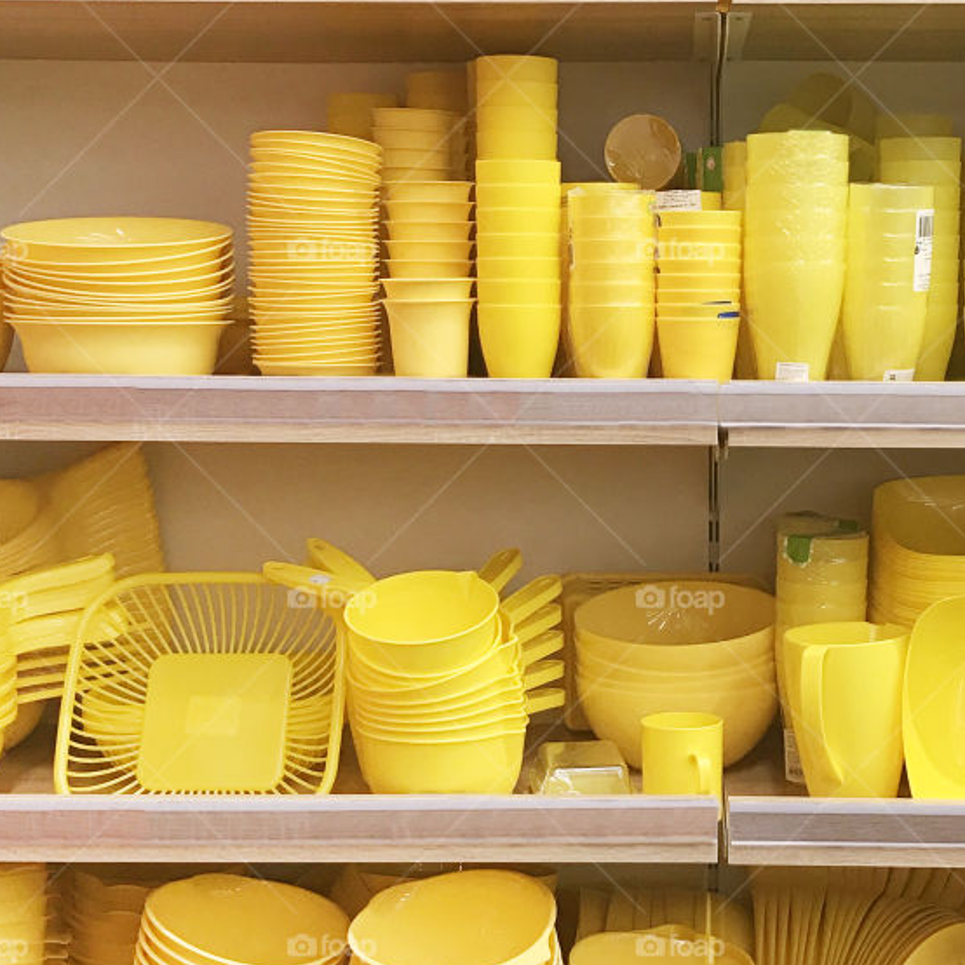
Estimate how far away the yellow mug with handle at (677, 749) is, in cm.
177.2
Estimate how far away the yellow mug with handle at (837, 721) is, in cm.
174.5
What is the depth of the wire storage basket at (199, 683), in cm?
191.1
